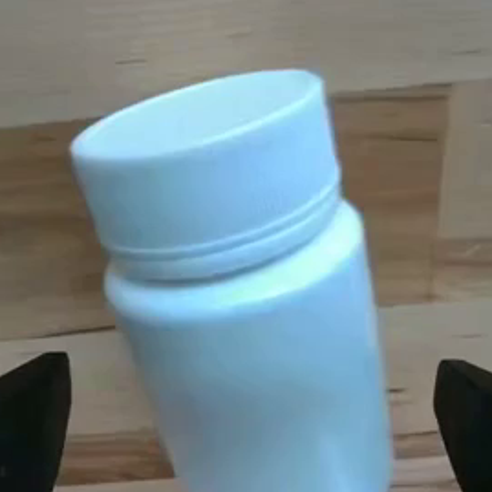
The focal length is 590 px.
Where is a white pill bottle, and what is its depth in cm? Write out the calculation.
Position in the image: (240, 333)
Opposite edges: (130, 351), (372, 283)
Span in the image = sqrt((372 - 130)^2 + (351 - 283)^2) = 251 px
True span: about 3.6 cm
Distance = focal length * true span / span in the image = 590 * 3.6 / 251 = 8.5 cm
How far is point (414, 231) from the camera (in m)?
0.11
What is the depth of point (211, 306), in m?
0.08
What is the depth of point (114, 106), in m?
0.10
